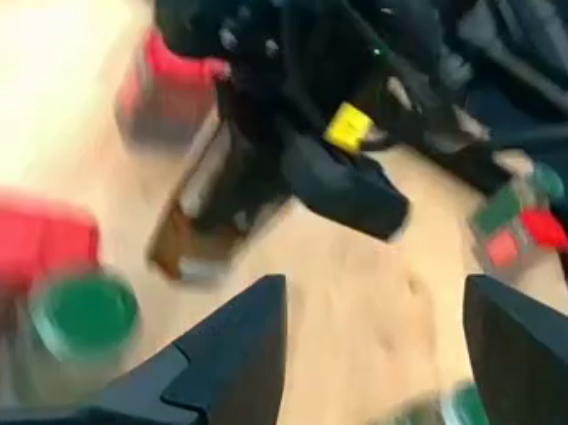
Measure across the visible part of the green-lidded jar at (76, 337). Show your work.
Physical span ≈ 4.7 cm
Opposite edges: (17, 337), (135, 337)
Span in the image = 135 - 17 = 118 px
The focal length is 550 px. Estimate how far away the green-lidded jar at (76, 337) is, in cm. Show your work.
Distance = focal length · physical span / span in the image = 550 · 4.7 / 118 = 21.9 cm
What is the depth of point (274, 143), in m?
0.259
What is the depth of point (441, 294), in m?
0.556
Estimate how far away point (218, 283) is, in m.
0.410
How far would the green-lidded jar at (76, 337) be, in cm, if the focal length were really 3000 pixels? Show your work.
Distance = focal length · physical span / span in the image = 3000 · 4.7 / 118 = 119.5 cm
